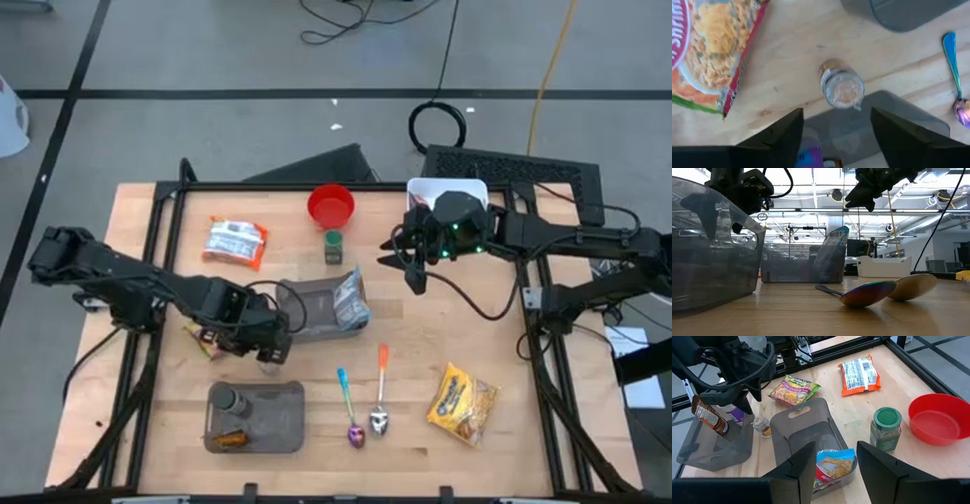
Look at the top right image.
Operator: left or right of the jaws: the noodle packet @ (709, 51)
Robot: left
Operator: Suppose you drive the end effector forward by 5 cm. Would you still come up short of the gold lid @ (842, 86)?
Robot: no
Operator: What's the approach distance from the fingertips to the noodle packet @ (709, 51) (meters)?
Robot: 0.023
